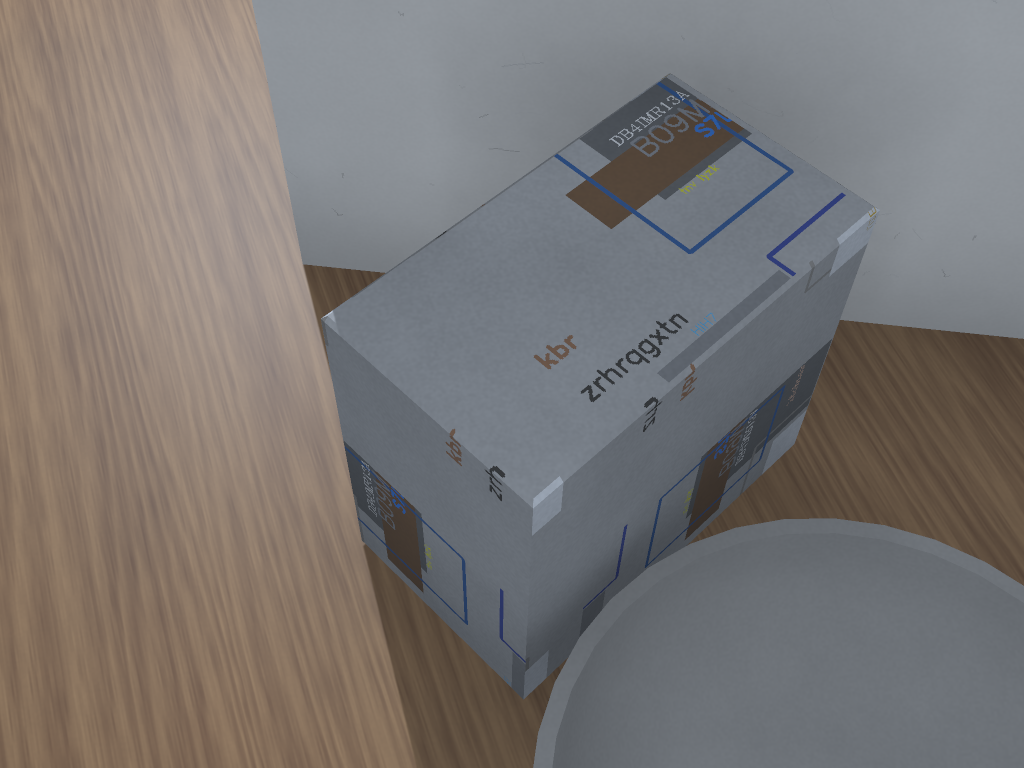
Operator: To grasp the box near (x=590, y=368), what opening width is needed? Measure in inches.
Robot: 4.3
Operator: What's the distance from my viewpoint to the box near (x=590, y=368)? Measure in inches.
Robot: 7.4
